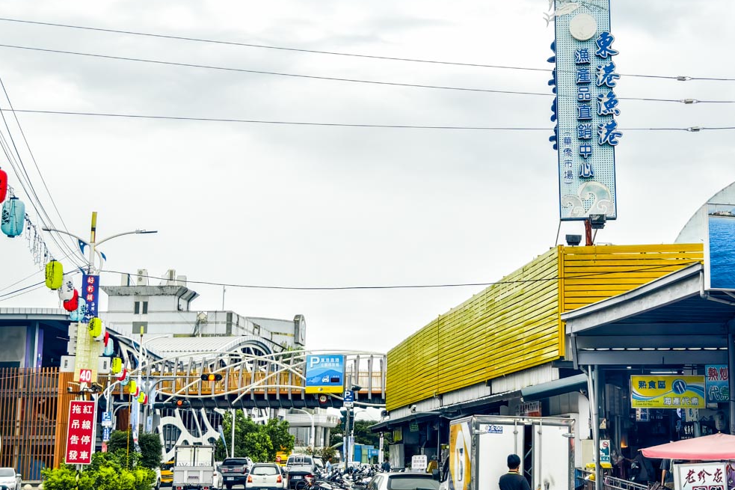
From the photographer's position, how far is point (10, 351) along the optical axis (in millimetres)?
77441

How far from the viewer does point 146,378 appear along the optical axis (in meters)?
72.9

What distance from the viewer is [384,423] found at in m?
65.1

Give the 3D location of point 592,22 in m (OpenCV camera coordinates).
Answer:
(7.70, -7.62, 34.79)

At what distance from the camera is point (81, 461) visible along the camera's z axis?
25.9 m

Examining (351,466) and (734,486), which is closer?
(734,486)

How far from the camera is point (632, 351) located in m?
28.3

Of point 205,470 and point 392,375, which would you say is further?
point 392,375

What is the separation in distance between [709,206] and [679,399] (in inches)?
284

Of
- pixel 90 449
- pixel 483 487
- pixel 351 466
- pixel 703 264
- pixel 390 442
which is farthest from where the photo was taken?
pixel 390 442

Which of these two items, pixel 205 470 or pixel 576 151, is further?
pixel 205 470

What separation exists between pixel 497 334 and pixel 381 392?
127 feet

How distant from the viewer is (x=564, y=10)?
115 feet

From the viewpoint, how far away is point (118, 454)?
135ft

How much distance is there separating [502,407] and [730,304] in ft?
62.0

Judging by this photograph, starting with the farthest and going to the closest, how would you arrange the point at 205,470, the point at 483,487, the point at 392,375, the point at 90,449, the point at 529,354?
the point at 392,375 > the point at 205,470 > the point at 529,354 > the point at 90,449 > the point at 483,487

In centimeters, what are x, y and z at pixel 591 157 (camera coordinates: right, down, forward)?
(742, -289, 3354)

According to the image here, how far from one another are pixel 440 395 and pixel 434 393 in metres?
0.49

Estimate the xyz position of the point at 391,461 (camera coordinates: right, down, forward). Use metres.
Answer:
(1.82, 16.51, 76.92)

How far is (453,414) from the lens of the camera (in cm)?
4396

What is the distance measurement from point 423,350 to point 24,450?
33.4 m

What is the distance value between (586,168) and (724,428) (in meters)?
9.81

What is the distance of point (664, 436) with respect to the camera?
31160 mm
